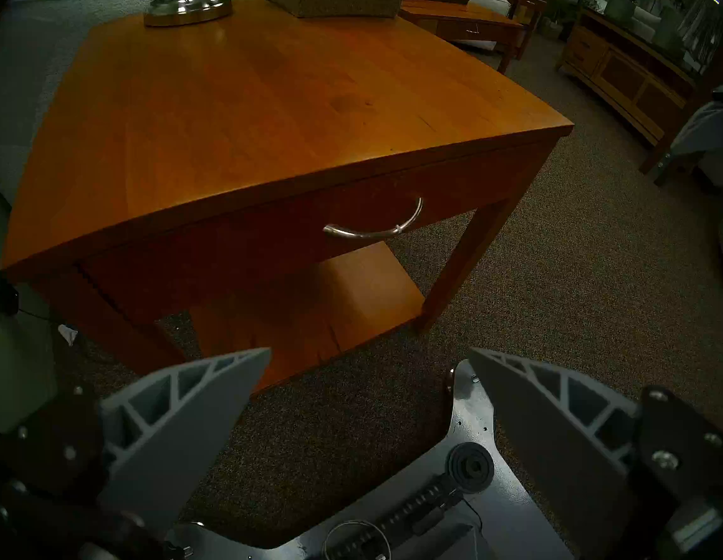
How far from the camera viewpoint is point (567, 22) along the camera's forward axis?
2996mm

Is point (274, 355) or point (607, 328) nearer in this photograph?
point (274, 355)

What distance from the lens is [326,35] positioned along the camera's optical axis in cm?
38.4

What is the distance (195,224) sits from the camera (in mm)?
200

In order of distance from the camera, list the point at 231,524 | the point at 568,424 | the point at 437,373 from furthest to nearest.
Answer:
1. the point at 437,373
2. the point at 231,524
3. the point at 568,424

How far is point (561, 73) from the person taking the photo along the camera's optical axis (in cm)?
250.9

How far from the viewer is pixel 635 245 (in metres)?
1.194

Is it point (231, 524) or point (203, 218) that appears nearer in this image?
point (203, 218)

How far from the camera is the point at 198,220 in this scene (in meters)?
0.199

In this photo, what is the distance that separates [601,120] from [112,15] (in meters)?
2.899

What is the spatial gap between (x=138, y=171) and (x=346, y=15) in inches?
18.96

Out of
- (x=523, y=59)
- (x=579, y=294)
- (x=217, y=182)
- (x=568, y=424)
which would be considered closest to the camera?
(x=568, y=424)

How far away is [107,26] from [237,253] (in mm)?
574

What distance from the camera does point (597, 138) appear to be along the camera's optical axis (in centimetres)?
176.8

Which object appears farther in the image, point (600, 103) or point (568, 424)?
point (600, 103)

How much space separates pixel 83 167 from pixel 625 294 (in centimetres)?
146.5

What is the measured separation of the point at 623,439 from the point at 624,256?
1.523 metres

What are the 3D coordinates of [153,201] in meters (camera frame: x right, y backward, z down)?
(-0.128, -0.176, -0.048)

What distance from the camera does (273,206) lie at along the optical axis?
22.3 centimetres

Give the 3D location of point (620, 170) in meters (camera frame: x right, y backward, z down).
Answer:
(1.549, -1.568, -0.649)

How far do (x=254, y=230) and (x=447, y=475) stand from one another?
1.815 ft

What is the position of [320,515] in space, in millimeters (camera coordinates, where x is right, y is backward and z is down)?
(-84, -575, 477)

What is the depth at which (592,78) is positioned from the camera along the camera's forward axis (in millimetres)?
2172
